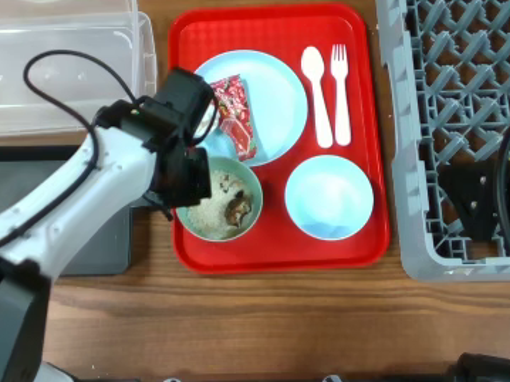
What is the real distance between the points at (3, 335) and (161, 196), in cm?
34.0
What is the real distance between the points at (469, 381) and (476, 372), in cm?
1.4
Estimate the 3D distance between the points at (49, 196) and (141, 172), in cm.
9.8
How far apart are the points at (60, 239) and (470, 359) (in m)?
0.483
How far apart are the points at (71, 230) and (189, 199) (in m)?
0.290
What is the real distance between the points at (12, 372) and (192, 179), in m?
0.375
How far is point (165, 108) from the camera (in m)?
0.669
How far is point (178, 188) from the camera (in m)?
0.743
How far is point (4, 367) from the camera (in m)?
0.431
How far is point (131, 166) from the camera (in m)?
0.557
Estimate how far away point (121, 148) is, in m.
0.566
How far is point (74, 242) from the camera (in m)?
0.502
